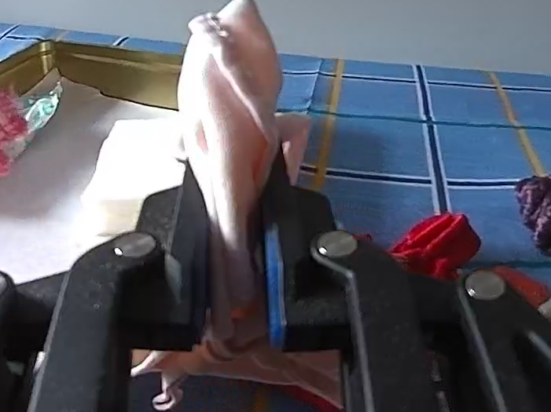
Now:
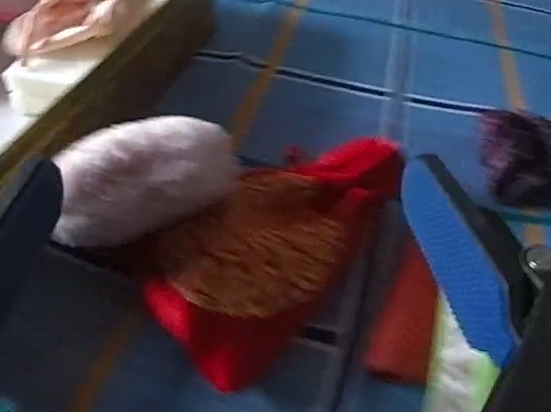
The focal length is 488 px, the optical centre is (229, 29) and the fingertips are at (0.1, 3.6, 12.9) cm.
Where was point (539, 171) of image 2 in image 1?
out of view
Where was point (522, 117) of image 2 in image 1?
out of view
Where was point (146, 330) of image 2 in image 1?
[279, 408]
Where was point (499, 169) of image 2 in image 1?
[540, 225]
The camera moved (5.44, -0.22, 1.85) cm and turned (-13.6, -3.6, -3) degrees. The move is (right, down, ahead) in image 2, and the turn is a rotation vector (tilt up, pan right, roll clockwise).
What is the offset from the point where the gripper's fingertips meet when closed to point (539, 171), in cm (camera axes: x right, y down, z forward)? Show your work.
Same point in image 1: out of view, so can't triangulate
Estimated depth ≈ 20.0 cm
Right of the camera ≈ 15.5 cm
Down from the camera ≈ 7.1 cm
Offset = (right, down, depth) - fingertips = (15.5, 7.1, 20.0) - (0.1, 3.6, 12.9) = (15.4, 3.5, 7.1) cm
Would the fingertips close on that exact spot? no
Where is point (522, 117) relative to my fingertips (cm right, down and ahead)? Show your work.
Same point in image 1: out of view, so can't triangulate
Estimated depth ≈ 22.7 cm
Right of the camera ≈ 15.9 cm
Down from the camera ≈ 4.7 cm
Offset = (right, down, depth) - fingertips = (15.9, 4.7, 22.7) - (0.1, 3.6, 12.9) = (15.8, 1.1, 9.8) cm
Would the fingertips close on that exact spot? no
